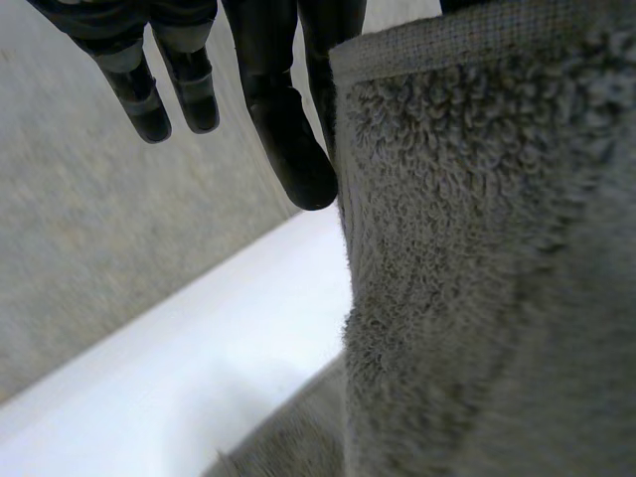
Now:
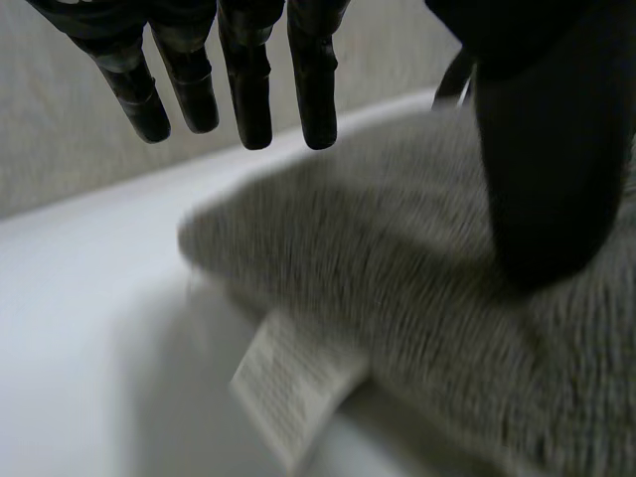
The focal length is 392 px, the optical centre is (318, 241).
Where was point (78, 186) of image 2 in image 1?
[231, 246]
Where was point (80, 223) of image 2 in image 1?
[269, 274]
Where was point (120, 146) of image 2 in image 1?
[257, 204]
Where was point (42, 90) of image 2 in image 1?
[195, 171]
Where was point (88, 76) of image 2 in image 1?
[227, 149]
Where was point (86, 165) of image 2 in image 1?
[235, 226]
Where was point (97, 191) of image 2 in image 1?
[247, 247]
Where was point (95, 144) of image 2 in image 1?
[239, 207]
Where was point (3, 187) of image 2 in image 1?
[178, 260]
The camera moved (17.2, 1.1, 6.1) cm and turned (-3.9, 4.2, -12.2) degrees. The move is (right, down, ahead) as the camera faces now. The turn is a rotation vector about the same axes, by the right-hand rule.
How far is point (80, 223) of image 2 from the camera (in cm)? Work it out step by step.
Match in image 1: (269, 274)
Lens distortion: small
With the camera's turn undone = (269, 274) rotated by (3.9, -4.2, 12.2) degrees = (237, 233)
Parallax in x = 237 − 80 = 157 px
Pixels from centre = 237 − 318 = -81 px
Depth = (focal length × move right − pixels from centre × move ahead) ÷ parallax = (392 × 17.2 − (-81) × 6.1) ÷ 157 = (6742.4 − (-494.1)) ÷ 157 = 7236.5 ÷ 157 = 46.1 cm
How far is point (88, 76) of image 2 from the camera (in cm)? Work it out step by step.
Match in image 1: (227, 149)
Lens distortion: small
With the camera's turn undone = (227, 149) rotated by (3.9, -4.2, 12.2) degrees = (220, 97)
Parallax in x = 220 − 88 = 132 px
Pixels from centre = 220 − 318 = -98 px
Depth = (focal length × move right − pixels from centre × move ahead) ÷ parallax = (392 × 17.2 − (-98) × 6.1) ÷ 132 = (6742.4 − (-597.8)) ÷ 132 = 7340.2 ÷ 132 = 55.6 cm
